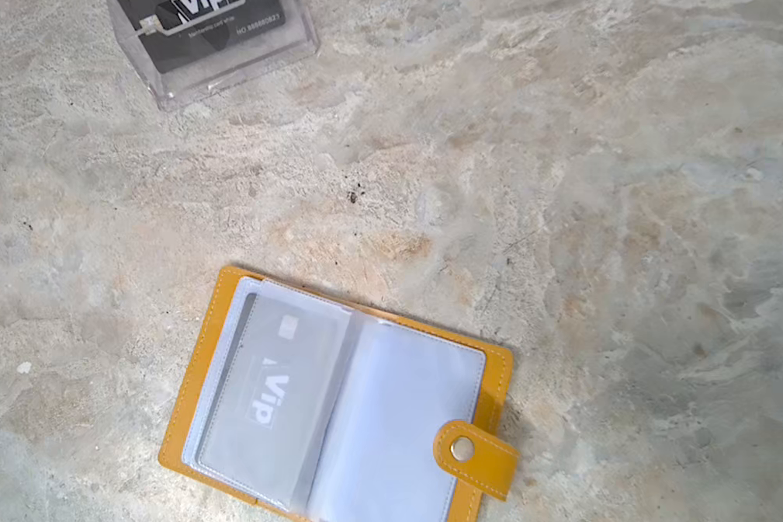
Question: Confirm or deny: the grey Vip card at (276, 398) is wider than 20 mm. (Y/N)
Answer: Y

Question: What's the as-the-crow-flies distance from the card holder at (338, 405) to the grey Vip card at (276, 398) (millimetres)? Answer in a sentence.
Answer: The vector from the card holder at (338, 405) to the grey Vip card at (276, 398) has a length of 32 mm.

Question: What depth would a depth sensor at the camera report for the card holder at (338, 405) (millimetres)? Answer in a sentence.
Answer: From the viewpoint of this photo, the card holder at (338, 405) is 256 mm away.

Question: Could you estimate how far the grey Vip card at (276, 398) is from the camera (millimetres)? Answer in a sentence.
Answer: The photo places the grey Vip card at (276, 398) at a depth of 264 mm.

